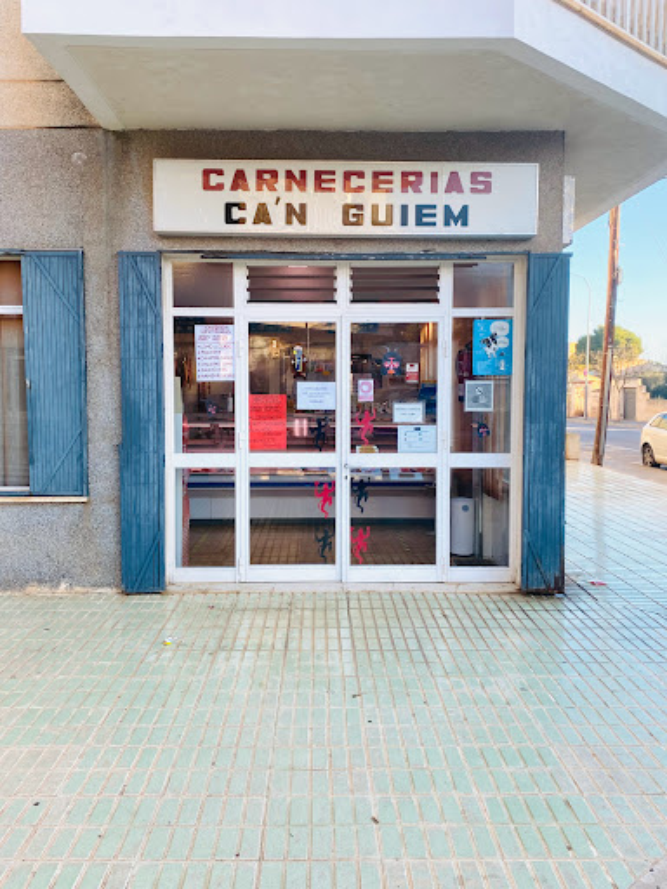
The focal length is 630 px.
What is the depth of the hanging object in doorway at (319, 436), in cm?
540.6
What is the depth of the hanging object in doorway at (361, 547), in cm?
553.5
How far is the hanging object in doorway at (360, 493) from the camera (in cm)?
552.3
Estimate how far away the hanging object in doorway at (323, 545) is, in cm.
553.5
